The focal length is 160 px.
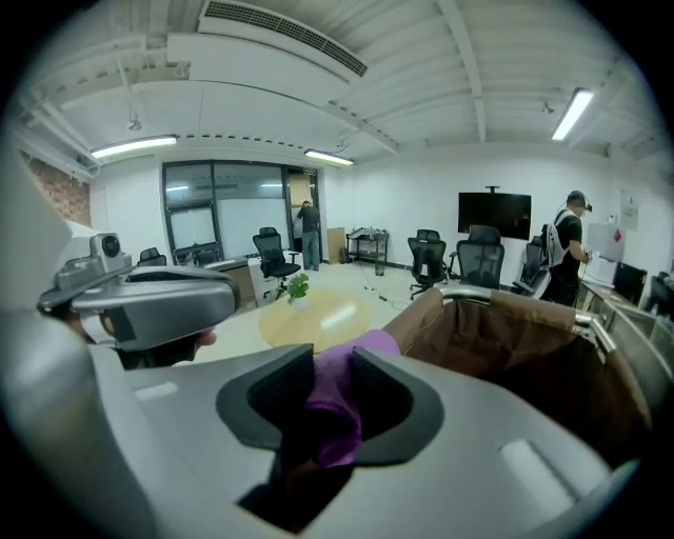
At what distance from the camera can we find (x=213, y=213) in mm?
2436

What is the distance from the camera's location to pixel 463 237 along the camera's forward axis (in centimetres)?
226.5

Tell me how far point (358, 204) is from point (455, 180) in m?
2.09

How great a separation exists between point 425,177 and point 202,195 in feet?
13.66

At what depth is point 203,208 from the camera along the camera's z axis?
2.34 metres

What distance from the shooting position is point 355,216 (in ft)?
12.11

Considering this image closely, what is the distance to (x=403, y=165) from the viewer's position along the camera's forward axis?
2680 mm

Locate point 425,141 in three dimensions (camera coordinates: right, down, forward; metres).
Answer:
(1.756, -2.436, 2.282)

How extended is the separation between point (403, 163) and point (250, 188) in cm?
313.3

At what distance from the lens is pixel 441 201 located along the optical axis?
2.40m

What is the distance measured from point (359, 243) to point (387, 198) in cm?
113.4

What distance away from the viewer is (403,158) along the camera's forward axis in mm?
2639

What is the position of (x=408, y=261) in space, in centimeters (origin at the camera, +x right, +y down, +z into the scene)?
(151.7, -14.9, 306.0)

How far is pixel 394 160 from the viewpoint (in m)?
2.77

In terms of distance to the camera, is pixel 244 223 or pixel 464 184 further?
pixel 244 223
